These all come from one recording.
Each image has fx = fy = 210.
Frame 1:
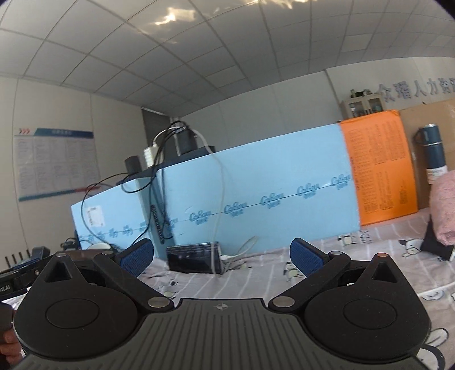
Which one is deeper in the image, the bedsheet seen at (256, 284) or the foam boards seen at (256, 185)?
the foam boards
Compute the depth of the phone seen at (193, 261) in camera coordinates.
475 mm
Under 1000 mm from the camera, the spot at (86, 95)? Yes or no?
no
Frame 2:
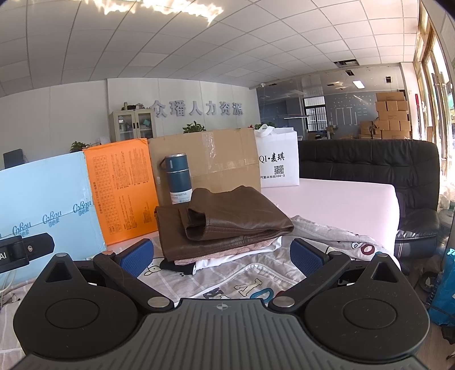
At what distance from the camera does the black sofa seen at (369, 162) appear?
1406 mm
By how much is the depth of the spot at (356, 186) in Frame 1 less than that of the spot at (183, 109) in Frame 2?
4090 mm
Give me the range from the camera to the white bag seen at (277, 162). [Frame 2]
908 mm
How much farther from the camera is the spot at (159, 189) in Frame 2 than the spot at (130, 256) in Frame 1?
524 mm
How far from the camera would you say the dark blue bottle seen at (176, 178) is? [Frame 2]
579 mm
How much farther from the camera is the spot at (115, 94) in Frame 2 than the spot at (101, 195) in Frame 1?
2837 mm
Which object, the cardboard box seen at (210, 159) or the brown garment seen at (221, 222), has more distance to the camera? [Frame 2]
the cardboard box
